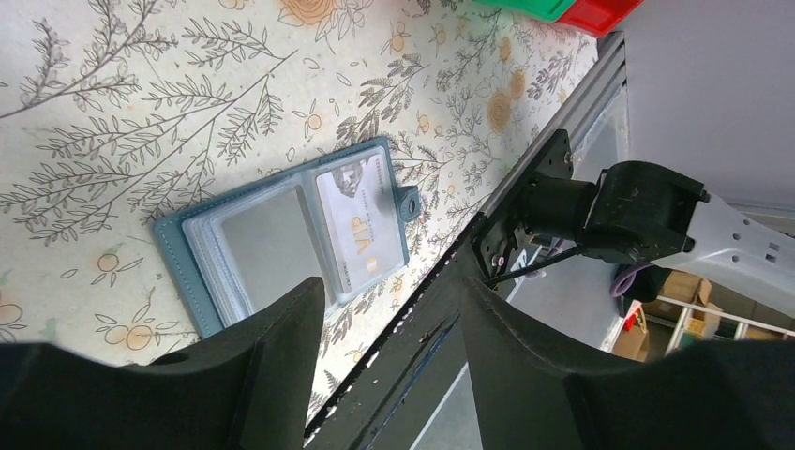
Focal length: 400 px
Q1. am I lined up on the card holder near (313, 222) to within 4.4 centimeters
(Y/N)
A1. N.

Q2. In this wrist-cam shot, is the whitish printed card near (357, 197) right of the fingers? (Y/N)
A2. N.

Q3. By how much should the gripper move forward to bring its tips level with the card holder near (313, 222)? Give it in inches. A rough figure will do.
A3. Around 3 inches.

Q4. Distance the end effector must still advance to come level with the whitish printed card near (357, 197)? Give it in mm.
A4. Around 108 millimeters.

